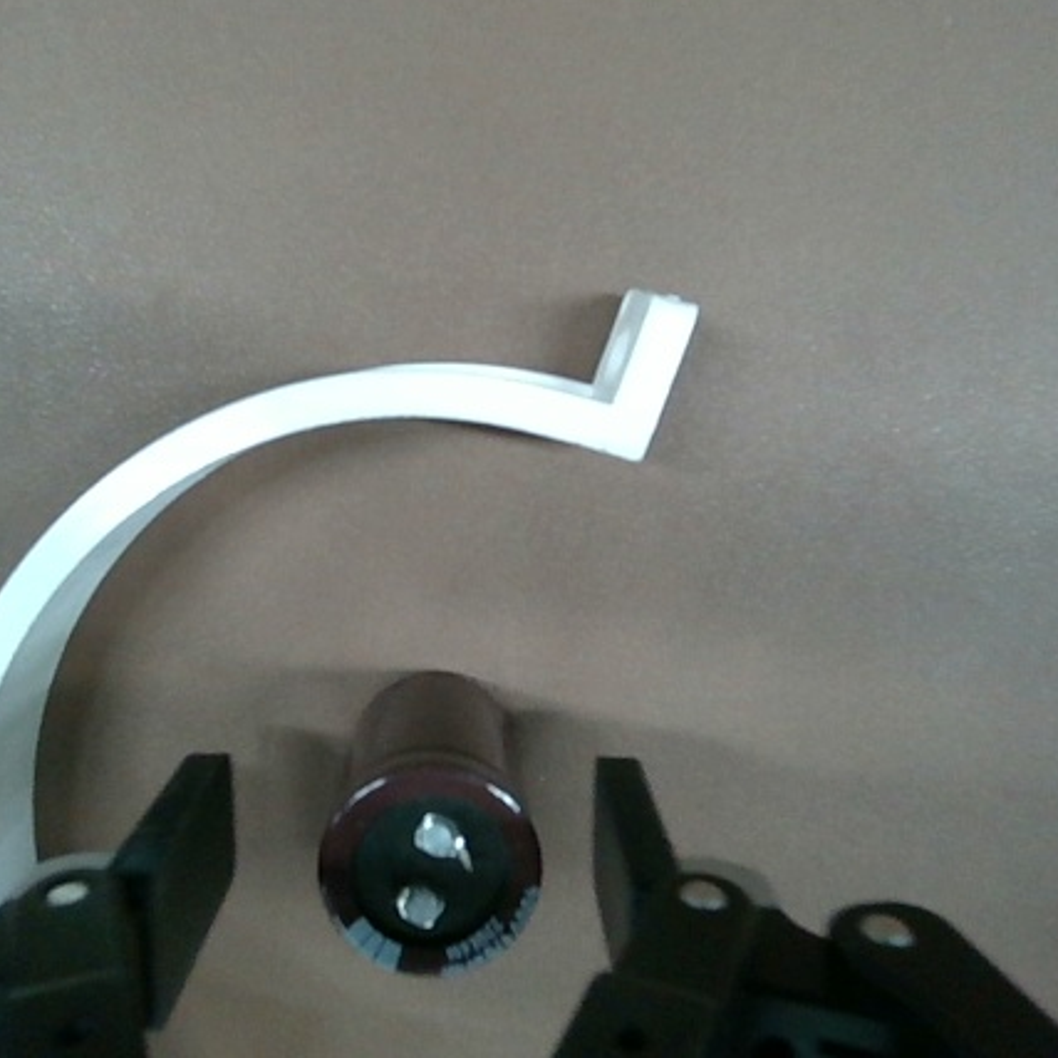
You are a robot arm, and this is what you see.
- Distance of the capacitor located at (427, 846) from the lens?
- 11.9 centimeters
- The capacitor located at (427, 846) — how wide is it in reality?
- 2.5 centimeters
